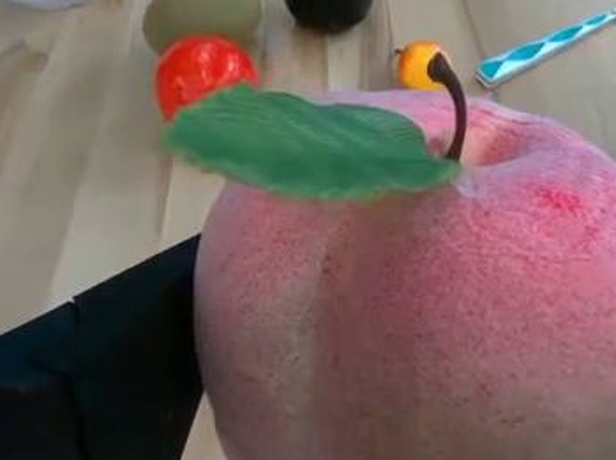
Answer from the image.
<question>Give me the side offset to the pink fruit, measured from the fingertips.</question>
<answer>Left: 0.4 cm.</answer>
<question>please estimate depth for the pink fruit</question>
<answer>6.7 cm.</answer>
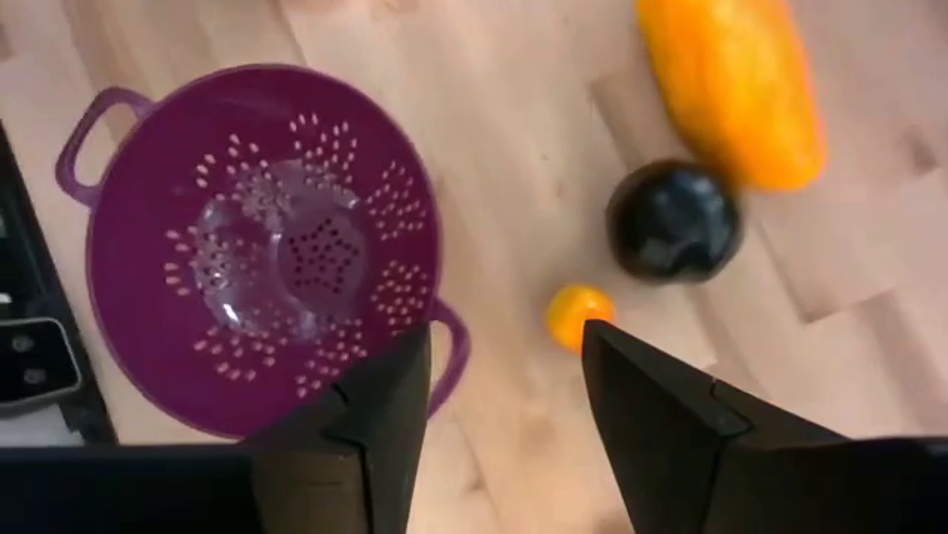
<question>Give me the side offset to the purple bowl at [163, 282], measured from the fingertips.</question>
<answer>Left: 15.3 cm.</answer>
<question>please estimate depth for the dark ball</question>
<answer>20.0 cm.</answer>
